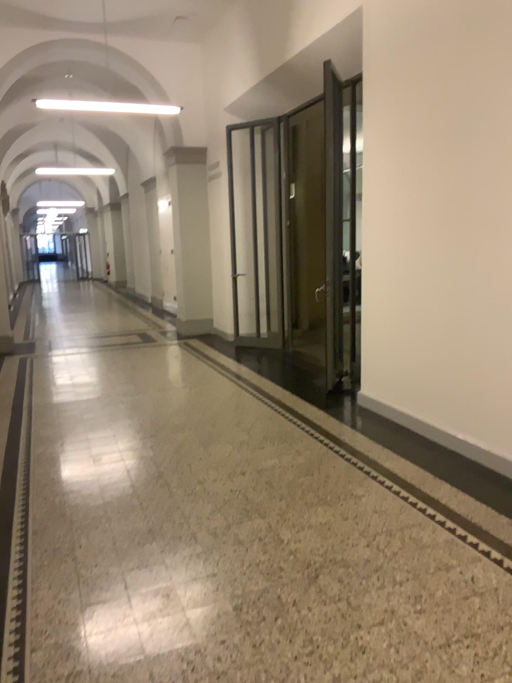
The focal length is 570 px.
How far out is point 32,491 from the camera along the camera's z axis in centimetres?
355

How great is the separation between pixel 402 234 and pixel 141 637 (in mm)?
3378

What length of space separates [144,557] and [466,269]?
267 cm

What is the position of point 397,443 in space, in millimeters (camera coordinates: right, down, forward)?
(1056, 807, 4195)

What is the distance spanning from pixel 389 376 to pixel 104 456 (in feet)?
7.91

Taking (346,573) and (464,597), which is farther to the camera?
(346,573)

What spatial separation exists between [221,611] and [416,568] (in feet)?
3.03

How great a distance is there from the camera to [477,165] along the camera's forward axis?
11.8ft

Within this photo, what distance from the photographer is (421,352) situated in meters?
4.32

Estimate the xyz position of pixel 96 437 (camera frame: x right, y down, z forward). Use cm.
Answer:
(-124, 81, 442)

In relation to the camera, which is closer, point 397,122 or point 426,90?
point 426,90

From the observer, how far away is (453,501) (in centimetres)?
324

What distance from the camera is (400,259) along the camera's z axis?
4.51 m

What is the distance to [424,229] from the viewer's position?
417cm

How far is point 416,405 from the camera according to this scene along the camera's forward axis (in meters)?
4.45

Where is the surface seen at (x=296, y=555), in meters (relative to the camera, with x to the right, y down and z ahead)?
(0.20, 1.07, 2.75)

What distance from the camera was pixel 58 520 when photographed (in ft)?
10.4

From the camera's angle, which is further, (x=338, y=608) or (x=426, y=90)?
(x=426, y=90)

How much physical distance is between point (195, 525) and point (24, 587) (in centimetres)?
88

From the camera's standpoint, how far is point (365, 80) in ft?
15.5

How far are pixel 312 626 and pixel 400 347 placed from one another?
9.06 feet

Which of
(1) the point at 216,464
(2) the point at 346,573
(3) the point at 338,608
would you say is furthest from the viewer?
(1) the point at 216,464

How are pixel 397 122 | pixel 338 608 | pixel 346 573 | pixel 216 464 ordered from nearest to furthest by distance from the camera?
pixel 338 608
pixel 346 573
pixel 216 464
pixel 397 122
